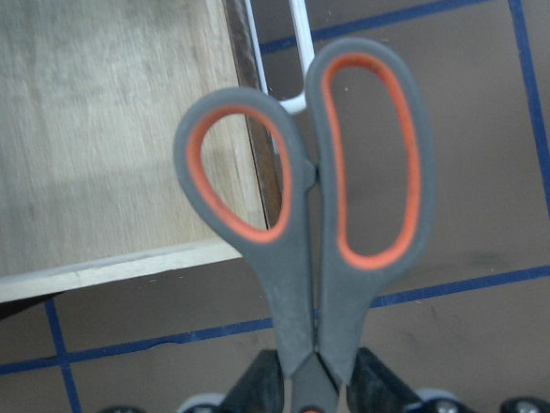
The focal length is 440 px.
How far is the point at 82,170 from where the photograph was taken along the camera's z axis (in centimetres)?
28.6

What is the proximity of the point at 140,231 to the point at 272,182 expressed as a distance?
113mm

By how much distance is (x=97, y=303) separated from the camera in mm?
421

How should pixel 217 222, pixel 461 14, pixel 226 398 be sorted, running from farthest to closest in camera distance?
pixel 461 14, pixel 217 222, pixel 226 398

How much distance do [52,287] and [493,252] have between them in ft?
1.14

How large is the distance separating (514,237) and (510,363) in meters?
0.11

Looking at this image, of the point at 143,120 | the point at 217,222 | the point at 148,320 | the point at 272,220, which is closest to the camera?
the point at 217,222

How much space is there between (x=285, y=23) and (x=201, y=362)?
32.2cm

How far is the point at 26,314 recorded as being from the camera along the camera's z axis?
0.43m

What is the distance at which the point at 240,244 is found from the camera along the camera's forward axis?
0.463 feet

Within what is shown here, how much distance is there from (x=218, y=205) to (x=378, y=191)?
271 millimetres

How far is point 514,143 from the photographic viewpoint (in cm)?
37.4

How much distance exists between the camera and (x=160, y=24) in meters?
0.28

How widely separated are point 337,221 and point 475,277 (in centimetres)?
30.0

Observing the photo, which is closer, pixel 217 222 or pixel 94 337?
pixel 217 222

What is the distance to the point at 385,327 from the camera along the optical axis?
0.40 m

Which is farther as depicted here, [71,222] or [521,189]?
[521,189]

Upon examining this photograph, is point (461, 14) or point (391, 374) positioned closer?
point (391, 374)

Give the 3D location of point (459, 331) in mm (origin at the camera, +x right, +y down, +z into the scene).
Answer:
(167, 113, 389)

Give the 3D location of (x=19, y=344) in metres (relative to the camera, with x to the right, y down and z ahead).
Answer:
(-0.254, 0.138, 0.432)

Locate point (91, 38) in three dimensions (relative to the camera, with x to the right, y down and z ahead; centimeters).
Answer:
(-11.8, -10.8, 28.2)

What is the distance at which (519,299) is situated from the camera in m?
0.38

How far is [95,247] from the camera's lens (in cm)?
28.8
